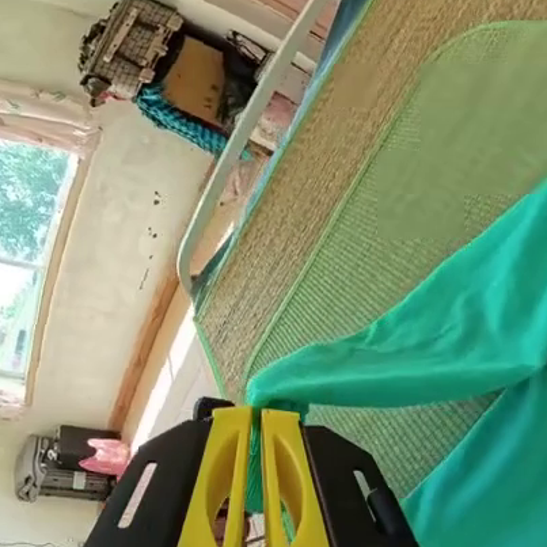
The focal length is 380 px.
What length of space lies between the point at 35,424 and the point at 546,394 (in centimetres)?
386.5

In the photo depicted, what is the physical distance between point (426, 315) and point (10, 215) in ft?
9.76

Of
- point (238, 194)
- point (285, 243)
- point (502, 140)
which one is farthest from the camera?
point (238, 194)

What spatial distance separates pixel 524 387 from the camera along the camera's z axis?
0.23 metres

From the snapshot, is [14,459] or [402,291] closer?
[402,291]

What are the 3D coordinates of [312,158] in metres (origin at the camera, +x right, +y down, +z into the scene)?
(0.066, -0.197, 0.655)

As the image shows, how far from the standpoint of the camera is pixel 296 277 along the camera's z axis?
1.869ft

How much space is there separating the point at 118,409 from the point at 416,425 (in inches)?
137.01

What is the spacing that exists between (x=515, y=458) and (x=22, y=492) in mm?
3846

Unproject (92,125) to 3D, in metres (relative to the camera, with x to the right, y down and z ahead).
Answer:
(-1.076, -1.002, 2.257)

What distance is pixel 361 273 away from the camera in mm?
454

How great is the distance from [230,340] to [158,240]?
7.447 ft

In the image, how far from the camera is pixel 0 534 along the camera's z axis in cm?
215.5

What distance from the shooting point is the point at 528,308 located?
0.784ft

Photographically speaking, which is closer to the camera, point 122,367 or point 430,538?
point 430,538

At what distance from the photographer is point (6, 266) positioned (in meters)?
2.57

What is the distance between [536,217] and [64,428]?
3.76m

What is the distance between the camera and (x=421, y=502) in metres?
0.25

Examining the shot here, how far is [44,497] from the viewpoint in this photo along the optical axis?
272.8 cm

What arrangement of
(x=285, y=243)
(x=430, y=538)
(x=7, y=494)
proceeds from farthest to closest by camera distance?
(x=7, y=494), (x=285, y=243), (x=430, y=538)

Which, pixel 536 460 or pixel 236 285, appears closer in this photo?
pixel 536 460

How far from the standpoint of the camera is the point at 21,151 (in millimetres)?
2304

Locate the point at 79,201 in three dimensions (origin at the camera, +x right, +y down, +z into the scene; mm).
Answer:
(-1284, -566, 2468)
